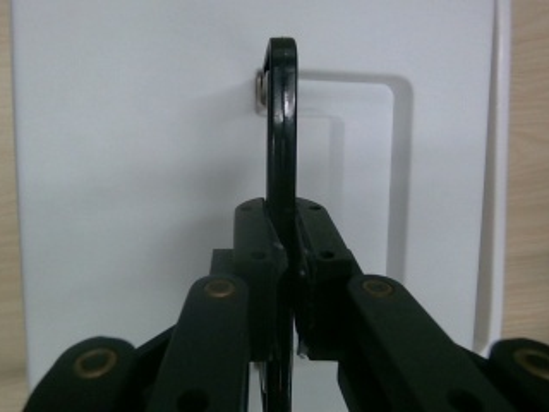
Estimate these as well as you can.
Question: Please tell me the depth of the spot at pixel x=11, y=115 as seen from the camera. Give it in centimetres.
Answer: 26.3 cm

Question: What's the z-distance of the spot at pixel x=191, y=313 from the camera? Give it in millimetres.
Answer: 65 mm

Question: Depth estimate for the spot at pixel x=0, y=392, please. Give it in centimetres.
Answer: 28.8 cm

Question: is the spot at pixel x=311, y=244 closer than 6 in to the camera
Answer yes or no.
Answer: yes

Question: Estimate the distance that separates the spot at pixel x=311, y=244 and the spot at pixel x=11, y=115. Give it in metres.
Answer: 0.284 m

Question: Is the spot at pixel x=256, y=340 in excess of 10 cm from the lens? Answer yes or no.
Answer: no

